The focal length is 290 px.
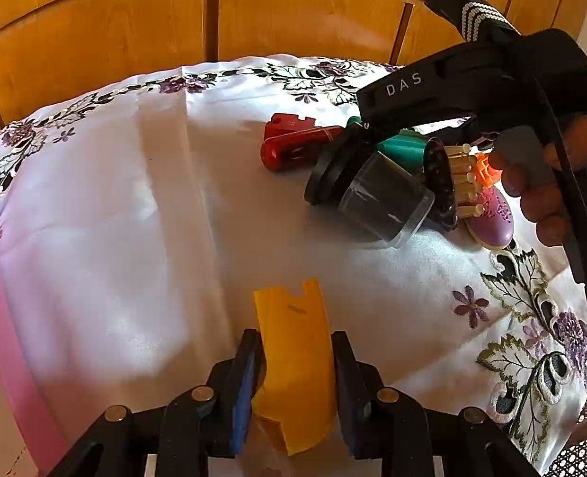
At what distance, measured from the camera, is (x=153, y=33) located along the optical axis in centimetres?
32.0

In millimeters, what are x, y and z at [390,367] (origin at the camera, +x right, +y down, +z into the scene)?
(46, 60, 122)

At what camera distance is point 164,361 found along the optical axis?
0.109m

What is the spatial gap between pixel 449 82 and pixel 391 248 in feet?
0.339

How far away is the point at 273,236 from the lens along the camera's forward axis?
0.540ft

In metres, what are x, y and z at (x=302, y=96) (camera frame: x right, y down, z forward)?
(0.010, -0.156, 0.294)

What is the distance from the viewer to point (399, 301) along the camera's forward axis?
5.79 inches

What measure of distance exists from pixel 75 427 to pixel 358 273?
0.536 feet

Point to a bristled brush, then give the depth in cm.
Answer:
[451,183], 15.4 cm

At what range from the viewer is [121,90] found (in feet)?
0.932

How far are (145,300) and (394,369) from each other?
0.124 meters

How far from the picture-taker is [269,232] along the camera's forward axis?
0.166m

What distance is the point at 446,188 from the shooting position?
154mm

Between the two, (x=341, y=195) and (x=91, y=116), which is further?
(x=91, y=116)

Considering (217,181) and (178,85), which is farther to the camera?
(178,85)

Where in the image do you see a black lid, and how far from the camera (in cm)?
[333,167], 15.3 cm

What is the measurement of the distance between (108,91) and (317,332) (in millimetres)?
380

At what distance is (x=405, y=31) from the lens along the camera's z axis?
1.555 ft

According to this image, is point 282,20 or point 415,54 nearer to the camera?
point 282,20
